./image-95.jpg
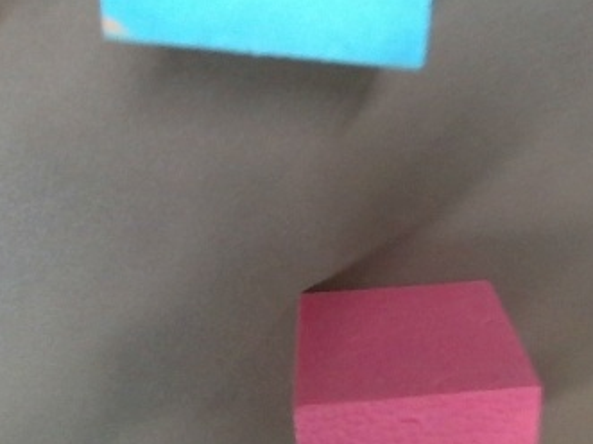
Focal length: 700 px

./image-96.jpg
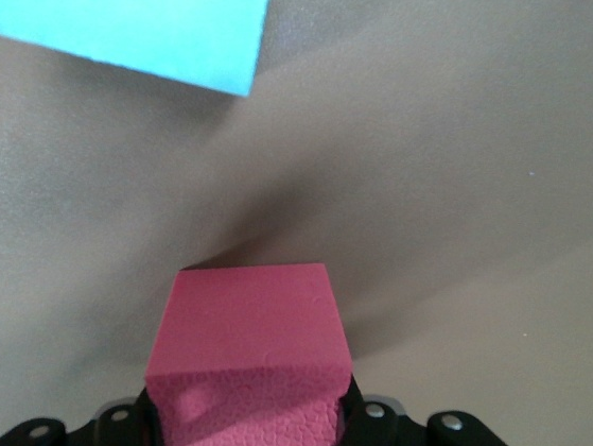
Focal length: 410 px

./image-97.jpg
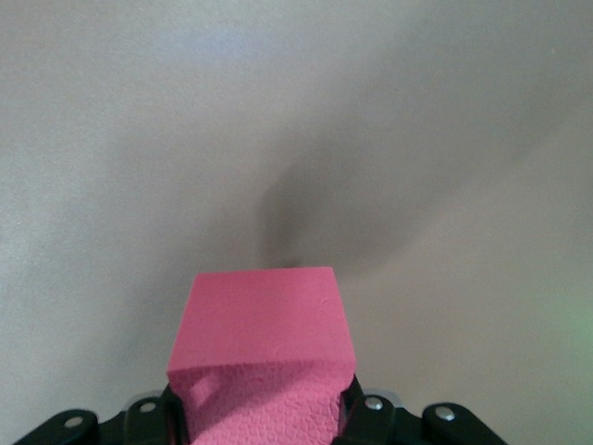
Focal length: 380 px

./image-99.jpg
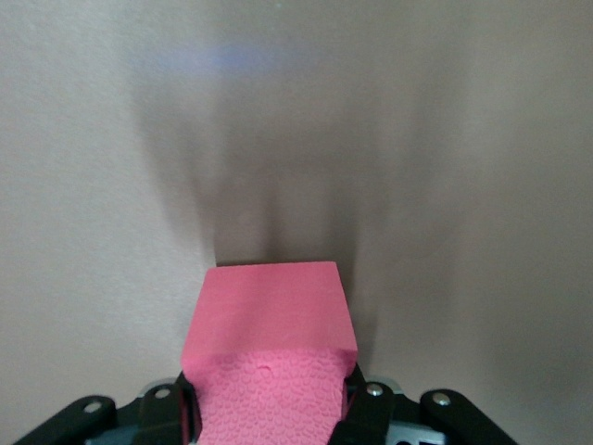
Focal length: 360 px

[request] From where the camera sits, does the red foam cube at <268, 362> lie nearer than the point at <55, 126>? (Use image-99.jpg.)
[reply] yes
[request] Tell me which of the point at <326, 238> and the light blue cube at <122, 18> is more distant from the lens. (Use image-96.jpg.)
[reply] My answer is the point at <326, 238>.
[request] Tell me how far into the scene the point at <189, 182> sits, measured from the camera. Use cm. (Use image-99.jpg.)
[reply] Looks like 16.2cm.
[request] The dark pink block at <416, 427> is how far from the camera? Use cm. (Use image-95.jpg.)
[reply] Roughly 16.5cm.
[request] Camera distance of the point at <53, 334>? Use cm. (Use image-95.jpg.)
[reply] The camera is 22.6cm from the point at <53, 334>.
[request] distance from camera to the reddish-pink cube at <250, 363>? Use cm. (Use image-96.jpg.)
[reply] 11.8cm.
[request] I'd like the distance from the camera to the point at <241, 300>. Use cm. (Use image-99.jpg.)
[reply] I'd estimate 14.3cm.
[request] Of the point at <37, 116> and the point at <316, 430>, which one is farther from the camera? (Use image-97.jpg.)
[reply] That's the point at <37, 116>.
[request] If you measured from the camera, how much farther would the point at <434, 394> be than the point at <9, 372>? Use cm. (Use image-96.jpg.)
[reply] 2.8cm, approximately.
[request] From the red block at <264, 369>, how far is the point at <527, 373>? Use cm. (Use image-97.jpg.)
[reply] ~26.9cm
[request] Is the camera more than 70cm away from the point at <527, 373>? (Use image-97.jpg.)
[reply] no
